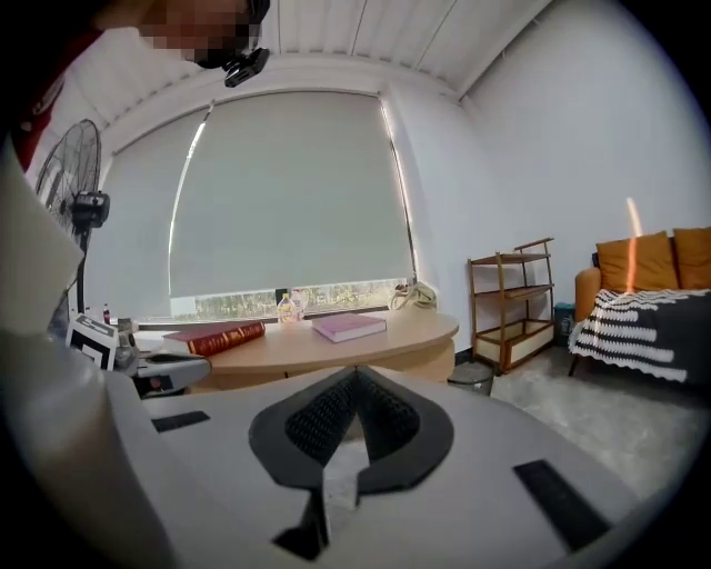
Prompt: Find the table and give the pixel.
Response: [332, 347]

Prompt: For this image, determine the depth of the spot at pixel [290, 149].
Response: 1010 mm.

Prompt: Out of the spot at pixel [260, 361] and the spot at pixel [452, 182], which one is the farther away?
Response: The spot at pixel [452, 182].

